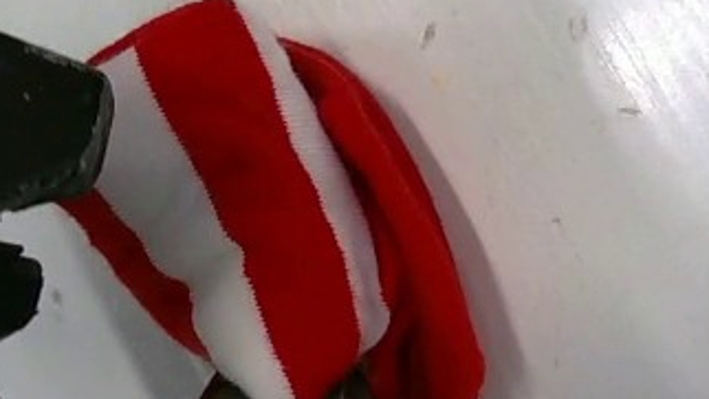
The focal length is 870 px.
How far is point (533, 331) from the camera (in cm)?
14.1
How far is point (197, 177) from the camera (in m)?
0.121
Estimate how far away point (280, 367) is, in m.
0.122
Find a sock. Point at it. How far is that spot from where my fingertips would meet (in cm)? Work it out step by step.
Where the fingertips would meet: at (295, 379), depth ≈ 14.9 cm
Sock: at (260, 210), depth ≈ 12.2 cm
Ahead = object depth - fingertip depth = 12.2 - 14.9 = -2.7 cm
Right of the fingertips ≈ -0.4 cm
Down from the fingertips ≈ -2.7 cm
Total distance = √(ahead² + right² + down²) = √((-2.7)² + (-0.4)² + (-2.7)²) = 3.8 cm
